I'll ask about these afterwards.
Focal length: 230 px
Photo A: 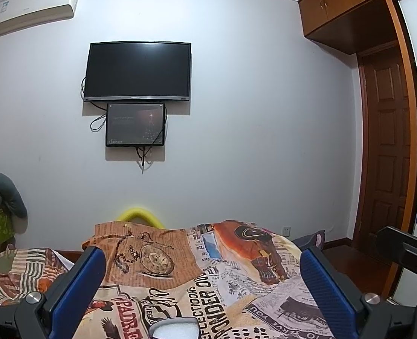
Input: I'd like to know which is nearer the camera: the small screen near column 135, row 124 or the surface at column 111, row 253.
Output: The surface at column 111, row 253
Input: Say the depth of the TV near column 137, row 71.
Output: 4.6 feet
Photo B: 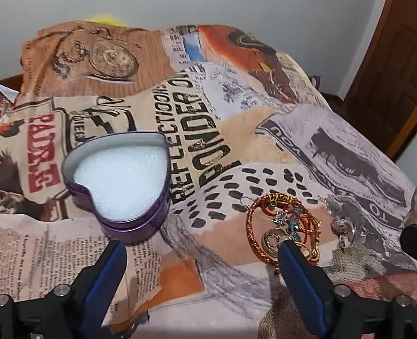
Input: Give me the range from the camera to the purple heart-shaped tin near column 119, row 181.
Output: 0.6 feet
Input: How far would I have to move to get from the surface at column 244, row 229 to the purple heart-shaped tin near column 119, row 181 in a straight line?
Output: 0.3 feet
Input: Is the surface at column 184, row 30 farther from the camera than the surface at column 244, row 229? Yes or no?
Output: Yes
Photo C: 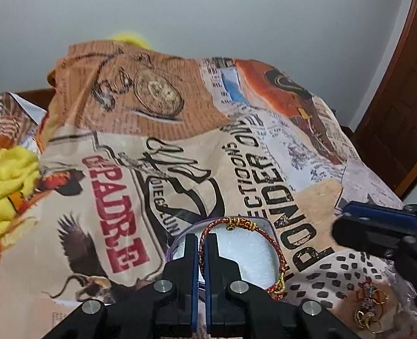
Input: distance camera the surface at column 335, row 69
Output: 5.0 feet
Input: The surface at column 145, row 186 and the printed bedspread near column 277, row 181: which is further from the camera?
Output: The printed bedspread near column 277, row 181
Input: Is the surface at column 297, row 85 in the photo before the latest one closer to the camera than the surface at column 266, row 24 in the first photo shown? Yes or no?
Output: Yes
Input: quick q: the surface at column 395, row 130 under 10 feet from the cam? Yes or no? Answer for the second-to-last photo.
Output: Yes
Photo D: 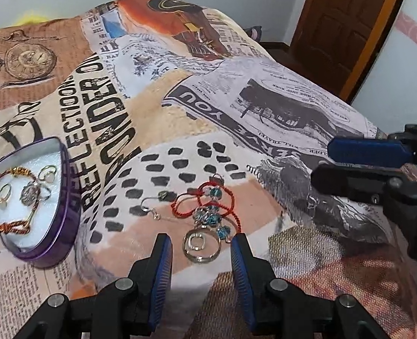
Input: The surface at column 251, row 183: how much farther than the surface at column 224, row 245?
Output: 0.1 feet
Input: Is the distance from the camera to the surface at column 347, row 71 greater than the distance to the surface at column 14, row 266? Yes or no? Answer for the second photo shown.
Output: Yes
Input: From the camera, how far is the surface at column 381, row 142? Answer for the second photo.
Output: 5.0 feet
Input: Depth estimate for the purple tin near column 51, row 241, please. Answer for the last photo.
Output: 0.4 feet
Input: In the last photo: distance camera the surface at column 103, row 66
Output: 0.9 feet
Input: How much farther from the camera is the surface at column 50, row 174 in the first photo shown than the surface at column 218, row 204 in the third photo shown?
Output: 3.7 feet
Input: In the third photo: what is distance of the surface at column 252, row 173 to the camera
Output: 1.0 feet
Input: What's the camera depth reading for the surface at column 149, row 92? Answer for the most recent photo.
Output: 0.7 feet
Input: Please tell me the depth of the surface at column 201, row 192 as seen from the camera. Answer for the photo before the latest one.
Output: 0.8 feet
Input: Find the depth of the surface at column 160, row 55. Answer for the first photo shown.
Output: 4.7 feet
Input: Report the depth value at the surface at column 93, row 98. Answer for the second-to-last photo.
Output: 1.3 feet
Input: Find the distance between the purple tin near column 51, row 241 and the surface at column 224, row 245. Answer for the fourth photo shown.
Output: 0.4 feet
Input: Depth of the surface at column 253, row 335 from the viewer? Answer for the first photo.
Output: 1.1 feet
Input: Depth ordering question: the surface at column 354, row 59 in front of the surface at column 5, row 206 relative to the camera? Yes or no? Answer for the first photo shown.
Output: No
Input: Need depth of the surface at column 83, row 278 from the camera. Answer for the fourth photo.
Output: 0.3 feet
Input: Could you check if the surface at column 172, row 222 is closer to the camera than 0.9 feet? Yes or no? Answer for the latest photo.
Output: Yes
